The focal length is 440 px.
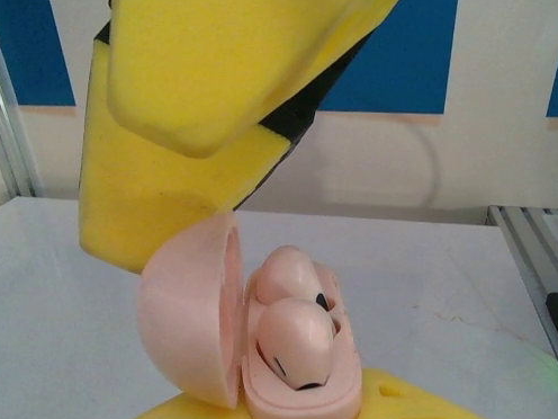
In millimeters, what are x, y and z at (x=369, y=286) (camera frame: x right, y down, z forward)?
(93, 79, 446)

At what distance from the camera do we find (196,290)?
6.8 centimetres

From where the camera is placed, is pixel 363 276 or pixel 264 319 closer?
pixel 264 319

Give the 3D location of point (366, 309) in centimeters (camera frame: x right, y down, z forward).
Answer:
(8.3, 9.5, 41.3)

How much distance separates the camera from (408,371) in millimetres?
340

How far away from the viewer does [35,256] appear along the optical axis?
0.536 metres

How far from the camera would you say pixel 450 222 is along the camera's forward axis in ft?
2.041

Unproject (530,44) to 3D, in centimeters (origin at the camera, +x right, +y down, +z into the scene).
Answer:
(29.5, -19.3, 51.0)

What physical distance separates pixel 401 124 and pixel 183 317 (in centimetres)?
56.2

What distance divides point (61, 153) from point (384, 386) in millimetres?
749

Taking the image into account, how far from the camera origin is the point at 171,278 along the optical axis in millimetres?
71

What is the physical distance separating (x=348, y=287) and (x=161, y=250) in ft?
1.273

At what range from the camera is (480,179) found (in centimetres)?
58.8

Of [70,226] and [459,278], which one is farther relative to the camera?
[70,226]

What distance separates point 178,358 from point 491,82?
22.65 inches

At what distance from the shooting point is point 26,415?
1.068 ft

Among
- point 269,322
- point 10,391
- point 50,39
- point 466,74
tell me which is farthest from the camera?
point 50,39

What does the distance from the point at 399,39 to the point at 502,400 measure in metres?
0.418

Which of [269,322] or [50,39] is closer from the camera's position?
[269,322]

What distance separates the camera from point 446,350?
35.8 centimetres

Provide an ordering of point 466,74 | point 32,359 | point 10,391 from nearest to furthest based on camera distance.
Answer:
point 10,391 < point 32,359 < point 466,74

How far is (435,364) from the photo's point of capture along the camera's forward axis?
1.136ft

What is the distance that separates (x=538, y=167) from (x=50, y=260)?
619 mm
